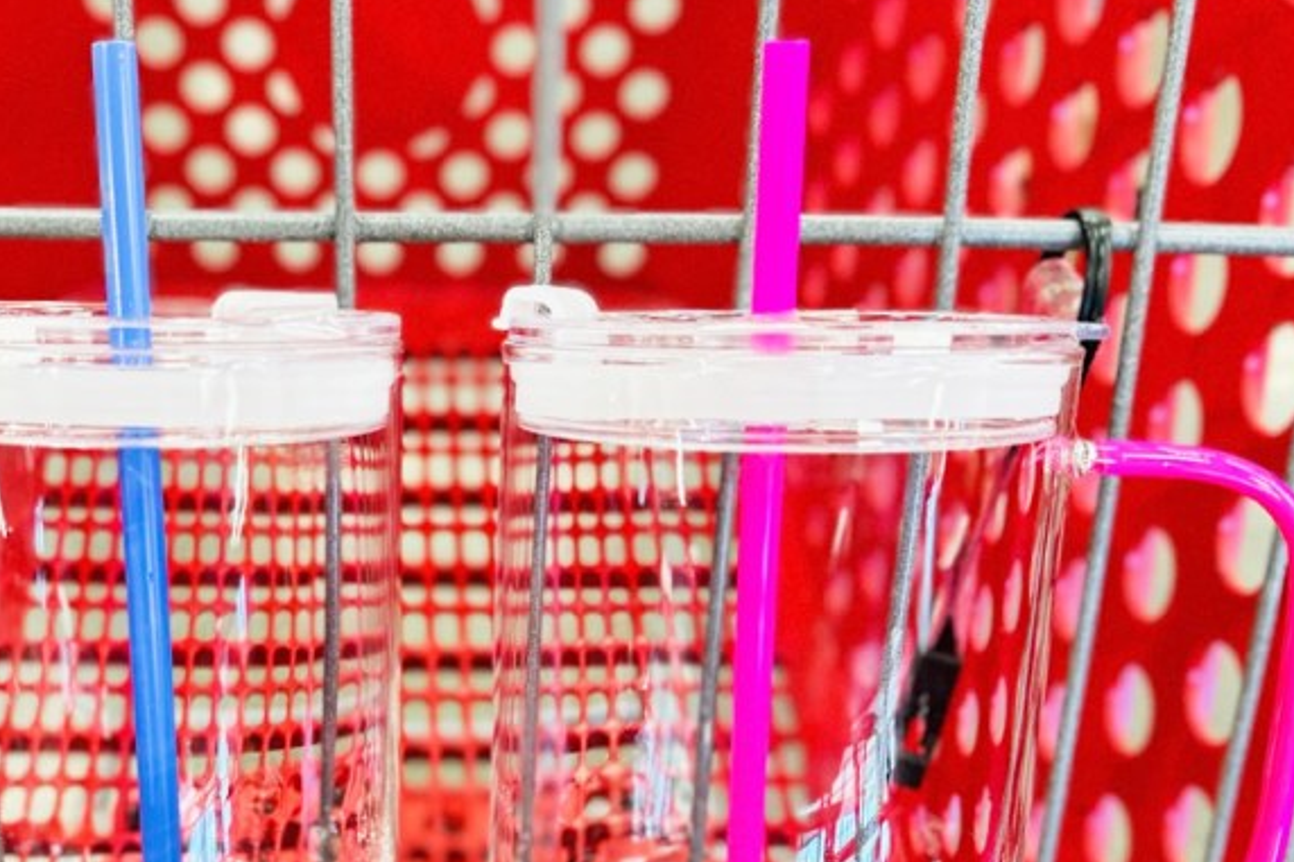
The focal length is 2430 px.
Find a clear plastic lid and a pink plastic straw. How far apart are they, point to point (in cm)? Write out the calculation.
Clear plastic lid: at (788, 378), depth ≈ 41.6 cm
Pink plastic straw: at (758, 654), depth ≈ 44.1 cm
Offset in the image plane ≈ 4.6 cm
Depth offset = 44.1 - 41.6 = 2.5 cm
Total distance = √(offset in the image plane² + depth offset²) = √(4.6² + 2.5²) = 5.2 cm
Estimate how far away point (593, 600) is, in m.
0.49
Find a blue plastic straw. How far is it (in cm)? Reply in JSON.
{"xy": [150, 740], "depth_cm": 42.9}
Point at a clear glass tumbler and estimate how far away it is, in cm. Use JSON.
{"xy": [64, 804], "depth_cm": 51.0}
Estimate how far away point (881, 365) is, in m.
0.42
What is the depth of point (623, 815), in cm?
52.7
